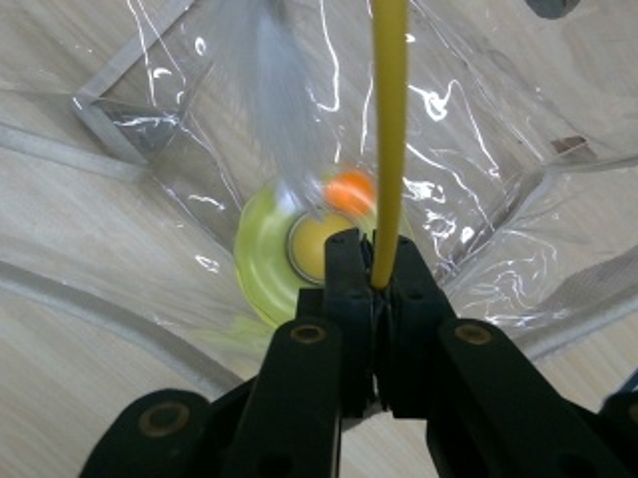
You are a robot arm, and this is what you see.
depth at the surface at [501, 170]:
11.3 inches
measured distance the surface at [46, 255] to the surface at [501, 170]:
11.4 inches
the surface at [78, 375]–the surface at [230, 58] distance:
8.4 inches
the surface at [114, 212] observed depth:
10.2 inches
